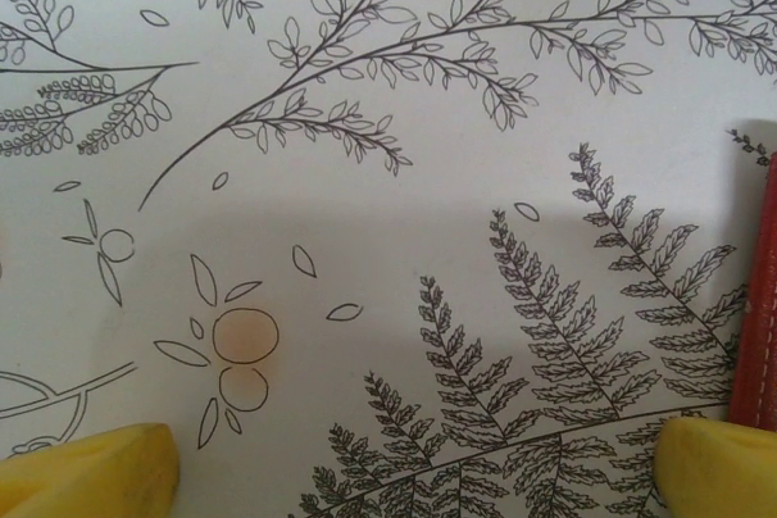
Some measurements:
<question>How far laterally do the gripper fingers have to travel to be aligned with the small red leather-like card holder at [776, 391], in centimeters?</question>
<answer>6.1 cm to the right</answer>
